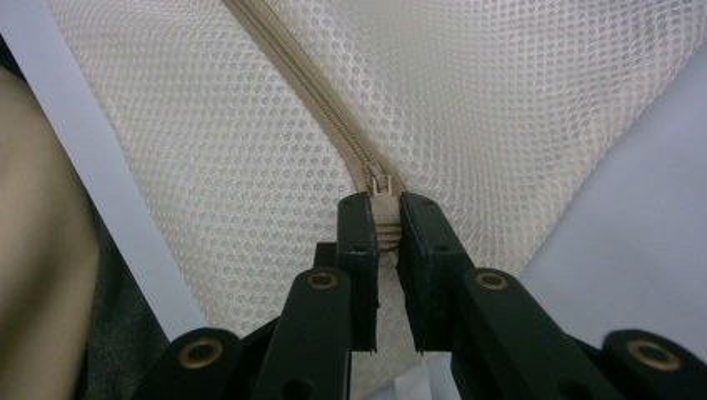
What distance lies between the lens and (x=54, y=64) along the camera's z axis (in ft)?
0.512

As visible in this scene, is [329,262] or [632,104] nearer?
[329,262]

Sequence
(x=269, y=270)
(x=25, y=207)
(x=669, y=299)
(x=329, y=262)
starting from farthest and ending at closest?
(x=25, y=207) > (x=669, y=299) > (x=269, y=270) > (x=329, y=262)

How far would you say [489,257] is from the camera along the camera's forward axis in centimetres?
11.3

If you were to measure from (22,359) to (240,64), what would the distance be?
166mm

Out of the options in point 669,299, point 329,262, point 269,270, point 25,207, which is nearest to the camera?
point 329,262

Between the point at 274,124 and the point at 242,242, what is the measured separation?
1.52 inches

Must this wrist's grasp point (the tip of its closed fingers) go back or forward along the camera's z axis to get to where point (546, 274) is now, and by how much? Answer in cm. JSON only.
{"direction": "forward", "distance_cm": 2.4}

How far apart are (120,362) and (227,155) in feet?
0.440

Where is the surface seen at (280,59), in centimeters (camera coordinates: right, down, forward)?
(-2.4, -4.7, 12.2)

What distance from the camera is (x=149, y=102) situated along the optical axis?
0.139 meters

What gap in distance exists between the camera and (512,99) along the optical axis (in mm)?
143

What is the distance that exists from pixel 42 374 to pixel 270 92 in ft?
0.564

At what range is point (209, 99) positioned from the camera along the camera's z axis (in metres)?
0.129

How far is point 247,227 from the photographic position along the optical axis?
11.2 centimetres

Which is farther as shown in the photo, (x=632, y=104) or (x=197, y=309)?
(x=632, y=104)

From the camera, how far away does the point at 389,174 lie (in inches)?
4.08

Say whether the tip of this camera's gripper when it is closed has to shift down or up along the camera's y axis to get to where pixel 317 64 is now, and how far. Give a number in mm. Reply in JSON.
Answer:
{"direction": "up", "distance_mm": 52}

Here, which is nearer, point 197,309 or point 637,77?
point 197,309

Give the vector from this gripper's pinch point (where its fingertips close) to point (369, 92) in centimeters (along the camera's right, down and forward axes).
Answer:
(-0.4, -4.1, 0.3)

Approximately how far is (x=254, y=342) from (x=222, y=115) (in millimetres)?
88

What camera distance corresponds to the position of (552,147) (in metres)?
0.132

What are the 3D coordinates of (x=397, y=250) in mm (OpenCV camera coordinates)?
(12, 14, 97)

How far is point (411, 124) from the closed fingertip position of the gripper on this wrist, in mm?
32

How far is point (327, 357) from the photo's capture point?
0.052m

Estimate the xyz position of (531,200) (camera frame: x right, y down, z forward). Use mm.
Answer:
(62, 0, 125)

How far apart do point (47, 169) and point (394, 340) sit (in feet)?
0.714
